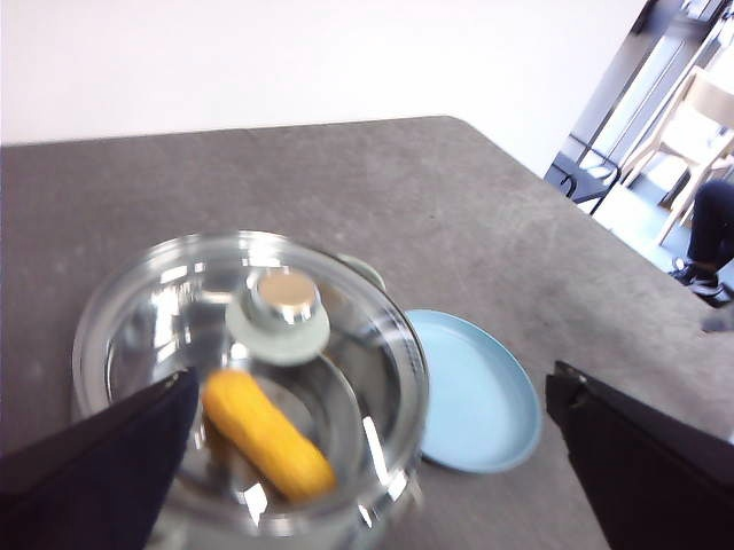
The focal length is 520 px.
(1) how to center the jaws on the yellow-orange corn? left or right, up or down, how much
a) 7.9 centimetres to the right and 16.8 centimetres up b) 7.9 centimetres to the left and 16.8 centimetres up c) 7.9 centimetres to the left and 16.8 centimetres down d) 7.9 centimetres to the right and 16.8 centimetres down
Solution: c
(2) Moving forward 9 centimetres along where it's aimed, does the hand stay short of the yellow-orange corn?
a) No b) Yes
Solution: b
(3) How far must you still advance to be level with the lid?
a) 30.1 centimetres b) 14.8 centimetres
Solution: a
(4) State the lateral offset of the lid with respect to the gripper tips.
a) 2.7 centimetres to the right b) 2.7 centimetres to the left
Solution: b
